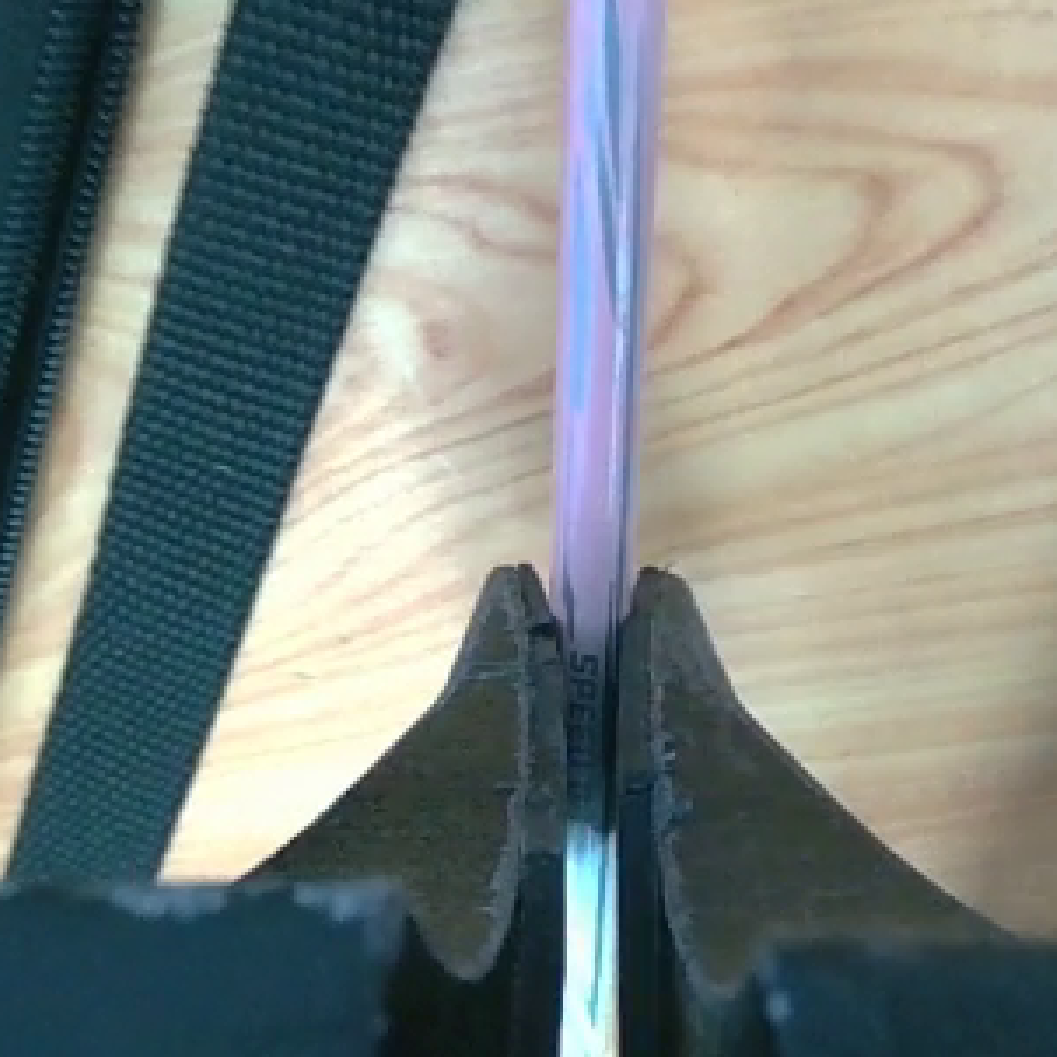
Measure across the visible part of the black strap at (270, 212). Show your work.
Real size ≈ 1.8 cm
Edge pixels: (185, 185), (368, 245)
Apparent size = √((368 − 185)² + (245 − 185)²) = 193 px
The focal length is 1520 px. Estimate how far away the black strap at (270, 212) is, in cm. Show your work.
Distance from the camera = focal length × real size / apparent size = 1520 × 1.8 / 193 = 14.2 cm
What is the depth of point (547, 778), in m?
0.096
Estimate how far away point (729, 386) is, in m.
0.149
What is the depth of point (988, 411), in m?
0.146
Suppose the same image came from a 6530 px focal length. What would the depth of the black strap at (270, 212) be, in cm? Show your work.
Distance from the camera = focal length × real size / apparent size = 6530 × 1.8 / 193 = 60.9 cm
